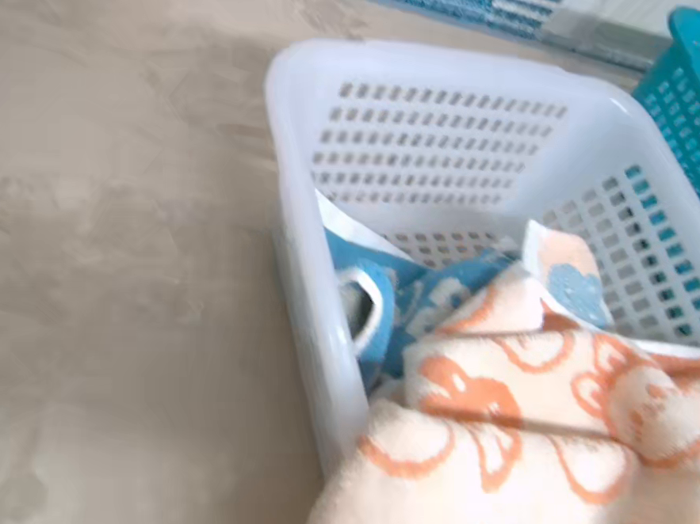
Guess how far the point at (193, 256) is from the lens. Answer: The point at (193, 256) appears at a camera distance of 29.8 cm.
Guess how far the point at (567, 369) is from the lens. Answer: The point at (567, 369) appears at a camera distance of 26.9 cm.
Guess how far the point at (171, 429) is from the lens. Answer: The point at (171, 429) appears at a camera distance of 25.1 cm.
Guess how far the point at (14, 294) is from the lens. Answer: The point at (14, 294) appears at a camera distance of 24.0 cm.
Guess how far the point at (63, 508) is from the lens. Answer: The point at (63, 508) appears at a camera distance of 21.4 cm.
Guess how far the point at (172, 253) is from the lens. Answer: The point at (172, 253) appears at a camera distance of 29.2 cm.
